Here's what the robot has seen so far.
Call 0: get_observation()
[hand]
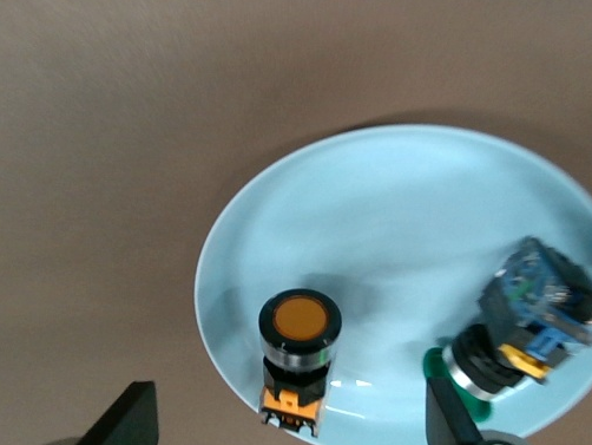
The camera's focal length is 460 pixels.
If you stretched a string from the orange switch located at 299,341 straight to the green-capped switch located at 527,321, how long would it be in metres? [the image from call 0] Straight line: 0.088 m.
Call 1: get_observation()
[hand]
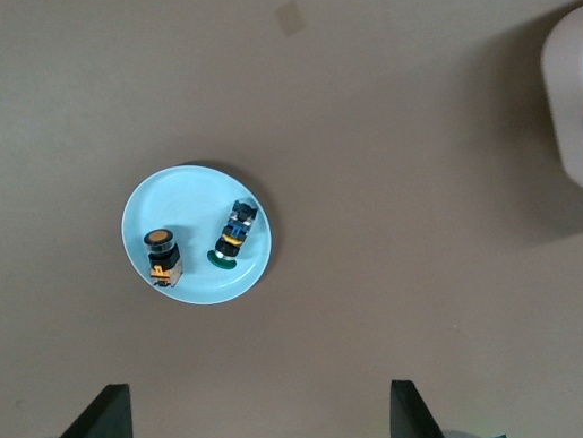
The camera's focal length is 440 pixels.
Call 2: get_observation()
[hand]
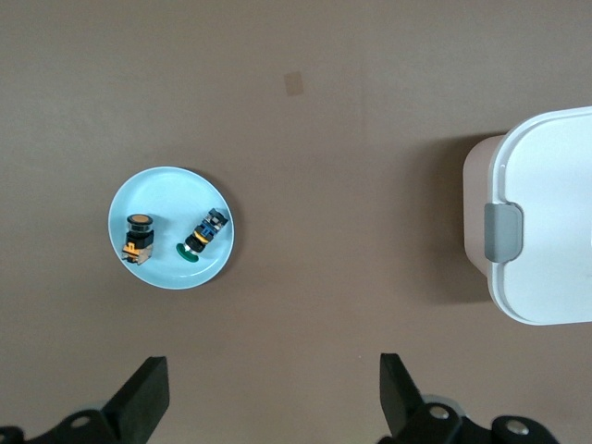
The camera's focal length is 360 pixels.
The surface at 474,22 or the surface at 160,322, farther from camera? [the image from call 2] The surface at 160,322, by depth.
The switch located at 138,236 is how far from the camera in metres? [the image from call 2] Somewhere near 0.510 m.
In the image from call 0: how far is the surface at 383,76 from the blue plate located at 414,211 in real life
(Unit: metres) The distance is about 0.056 m.
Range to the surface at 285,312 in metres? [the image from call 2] Somewhere near 0.569 m.
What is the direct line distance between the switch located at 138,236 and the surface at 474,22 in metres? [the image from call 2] The distance is about 0.544 m.
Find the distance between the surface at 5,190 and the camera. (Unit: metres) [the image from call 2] Roughly 0.535 m from the viewpoint.
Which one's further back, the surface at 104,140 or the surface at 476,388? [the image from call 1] The surface at 476,388, it's more distant.
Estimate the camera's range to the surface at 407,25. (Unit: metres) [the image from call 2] Roughly 0.475 m.
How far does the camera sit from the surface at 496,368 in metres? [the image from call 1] The depth is 0.602 m.
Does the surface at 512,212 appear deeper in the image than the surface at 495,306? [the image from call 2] no
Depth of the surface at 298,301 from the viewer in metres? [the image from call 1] The camera is 0.583 m from the surface at 298,301.
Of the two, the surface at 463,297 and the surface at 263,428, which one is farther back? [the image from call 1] The surface at 263,428 is further away.
